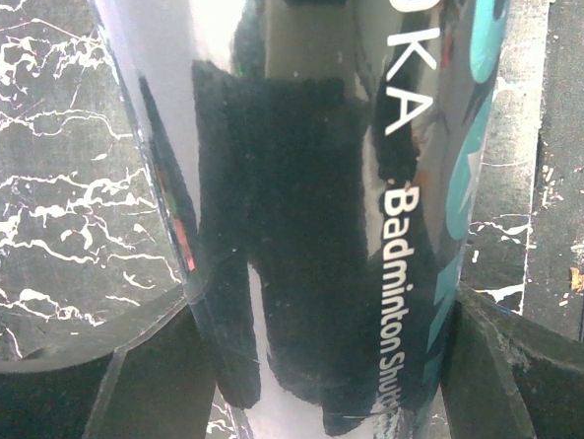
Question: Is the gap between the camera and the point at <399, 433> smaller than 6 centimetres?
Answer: no

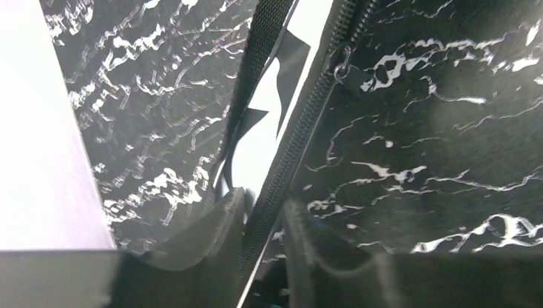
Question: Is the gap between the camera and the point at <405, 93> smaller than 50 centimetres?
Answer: yes

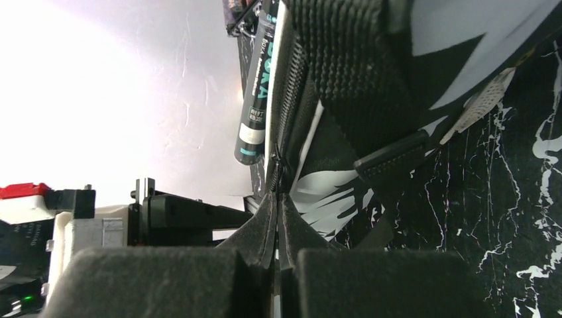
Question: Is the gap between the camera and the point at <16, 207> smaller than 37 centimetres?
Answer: yes

